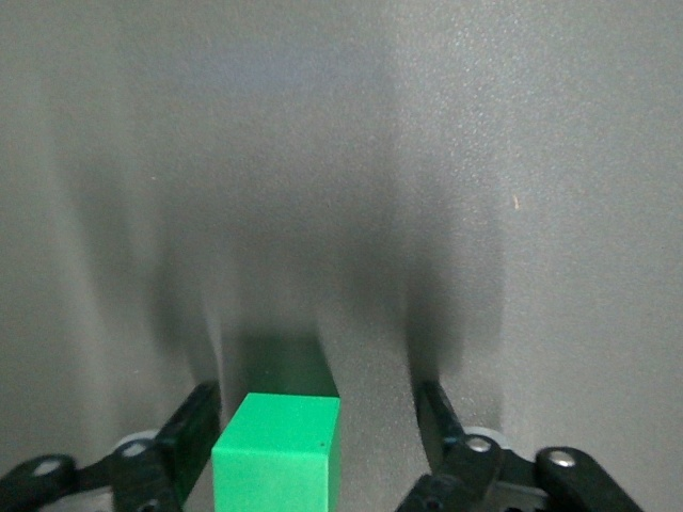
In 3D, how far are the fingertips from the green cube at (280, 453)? approx. 47 mm
